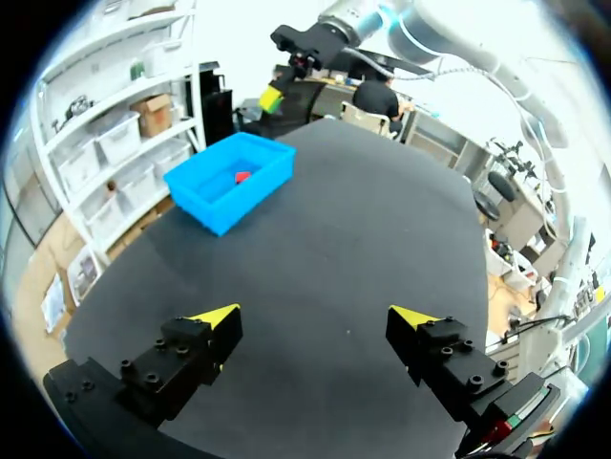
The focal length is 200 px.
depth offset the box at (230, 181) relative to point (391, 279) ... 0.100 m.
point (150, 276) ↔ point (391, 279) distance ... 0.394 m.
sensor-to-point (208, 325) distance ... 0.072 m.
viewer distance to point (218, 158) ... 0.400 m.
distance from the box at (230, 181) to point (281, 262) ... 0.235 m.
